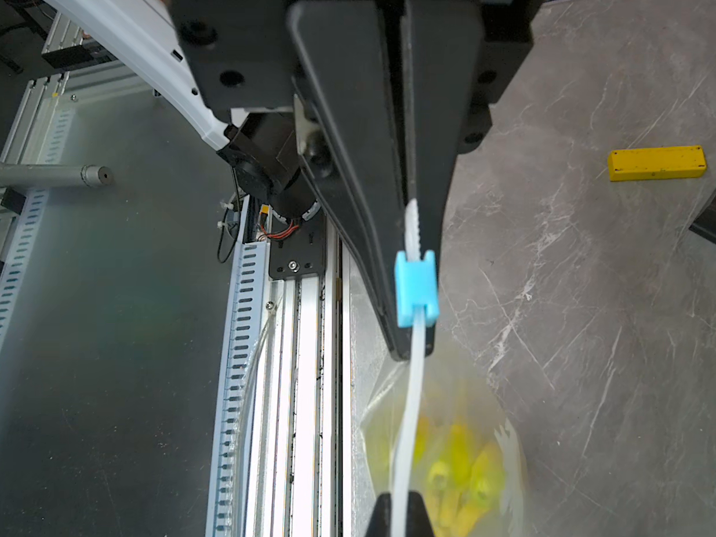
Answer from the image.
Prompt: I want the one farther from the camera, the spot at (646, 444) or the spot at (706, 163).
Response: spot at (706, 163)

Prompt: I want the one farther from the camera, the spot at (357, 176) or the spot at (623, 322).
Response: spot at (623, 322)

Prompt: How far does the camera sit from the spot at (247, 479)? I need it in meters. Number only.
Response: 0.410

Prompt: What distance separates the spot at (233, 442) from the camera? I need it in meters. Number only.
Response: 0.429

